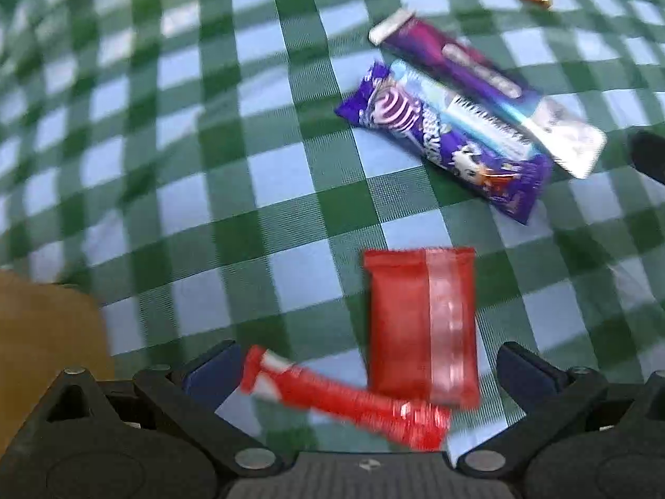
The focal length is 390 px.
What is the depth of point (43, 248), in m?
0.196
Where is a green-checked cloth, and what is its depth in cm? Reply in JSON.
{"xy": [160, 59], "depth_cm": 23.0}
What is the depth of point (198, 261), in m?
0.197
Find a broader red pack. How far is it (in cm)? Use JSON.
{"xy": [423, 355], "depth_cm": 17.7}
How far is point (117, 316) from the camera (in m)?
0.190
